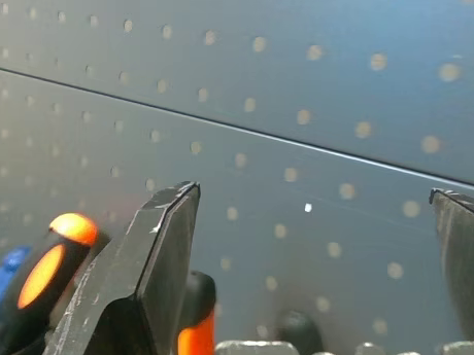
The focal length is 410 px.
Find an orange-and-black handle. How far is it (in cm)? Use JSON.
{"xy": [52, 264], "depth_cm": 19.6}
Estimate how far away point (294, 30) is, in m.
0.162
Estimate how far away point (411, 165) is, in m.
0.145
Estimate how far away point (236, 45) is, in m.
0.174
